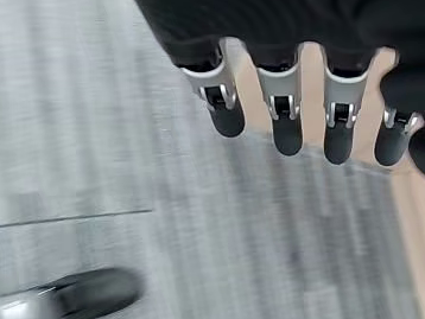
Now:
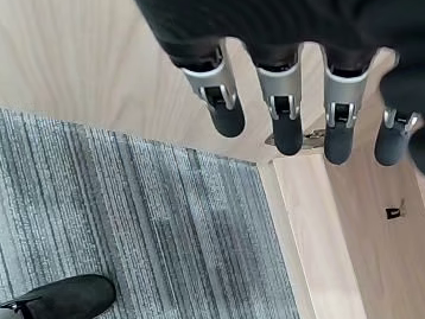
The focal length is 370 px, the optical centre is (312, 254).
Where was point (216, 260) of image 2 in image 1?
[360, 249]
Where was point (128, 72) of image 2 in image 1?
hidden
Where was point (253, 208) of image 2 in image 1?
[386, 209]
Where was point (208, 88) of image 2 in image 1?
on the gripper
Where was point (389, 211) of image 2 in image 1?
out of view
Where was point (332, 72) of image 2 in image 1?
on the gripper
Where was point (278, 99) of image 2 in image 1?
on the gripper
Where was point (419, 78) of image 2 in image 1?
on the gripper
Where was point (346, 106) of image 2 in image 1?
on the gripper
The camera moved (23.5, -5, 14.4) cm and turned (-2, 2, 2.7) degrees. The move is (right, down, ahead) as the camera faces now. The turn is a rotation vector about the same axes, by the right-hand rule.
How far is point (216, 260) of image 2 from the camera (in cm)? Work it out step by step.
Match in image 1: (360, 249)
Lens distortion: small
With the camera's turn undone = (360, 249) rotated by (2, -2, -2.7) degrees = (346, 234)
Disparity in x = 346 - 216 = 130 px
Pixels from centre = 346 - 312 = 34 px
Depth = (focal length * move right - pixels from centre * move ahead) / disparity = (370 * 23.5 - 34 * 14.4) / 130 = (8695 - 489.6) / 130 = 8205.4 / 130 = 63.1 cm
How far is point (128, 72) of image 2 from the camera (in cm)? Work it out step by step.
Match in image 1: hidden, so can't triangulate
Estimated depth ≈ 40.2 cm
